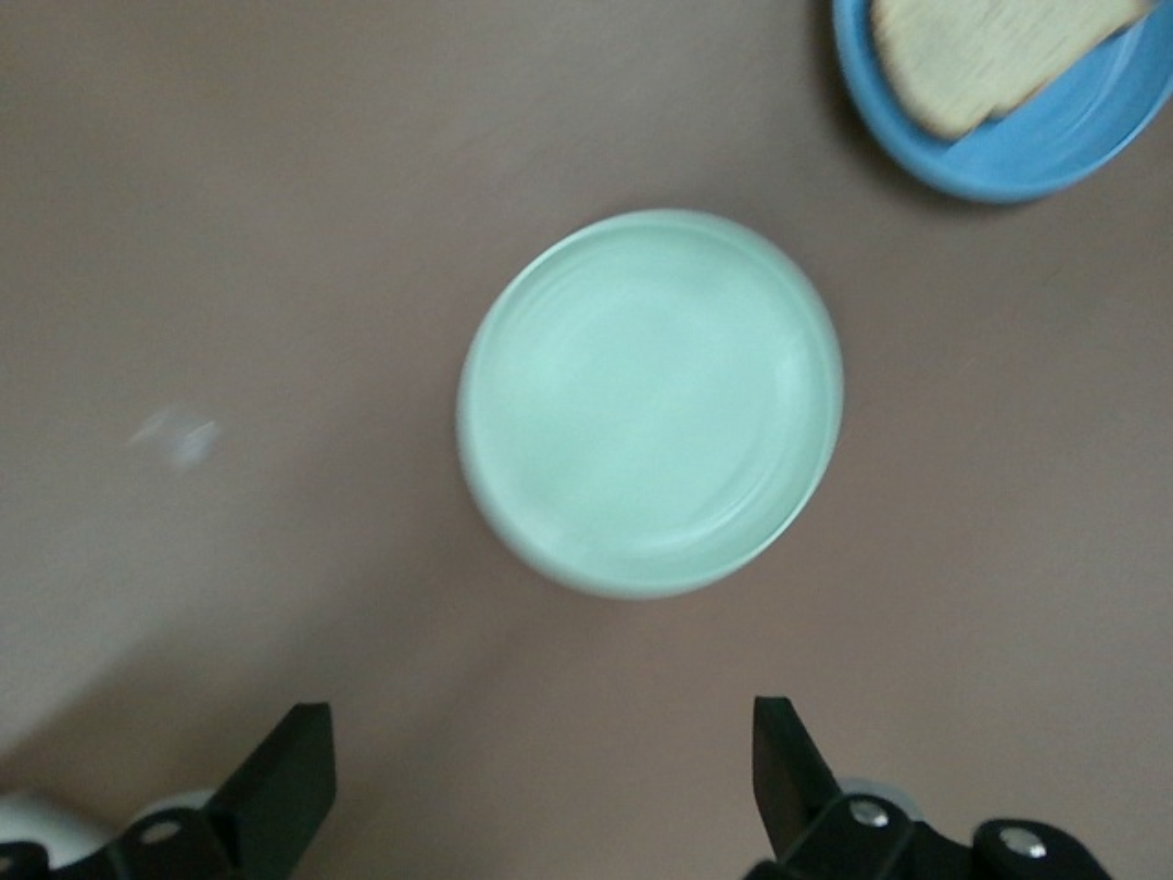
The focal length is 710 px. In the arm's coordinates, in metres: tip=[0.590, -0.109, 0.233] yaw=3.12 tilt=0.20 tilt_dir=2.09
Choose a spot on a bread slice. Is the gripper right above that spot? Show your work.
Bread slice: at (963, 63)
Going straight down, the gripper lands at: (529, 458)
Gap right in the picture ≈ 0.226 m
Gap up in the picture ≈ 0.196 m
Picture right, in the arm's axes = (cos(yaw), sin(yaw)) = (cos(3.12), sin(3.12)) = (-1.000, 0.022)
Picture up, in the arm's axes = (-sin(yaw), cos(yaw)) = (-0.022, -1.000)
Move = gap right × picture right + gap up × picture up = 0.226 × (-1.000, 0.022) + 0.196 × (-0.022, -1.000) = (-0.230, -0.191) m
New position = tip + move = (0.590, -0.109) + (-0.230, -0.191) = (0.360, -0.300) m
Distance to move = √((-0.230)² + (-0.191)²) = 0.299 m
Lined up (within 0.02 m)? 0.299 ≥ 0.02, so no
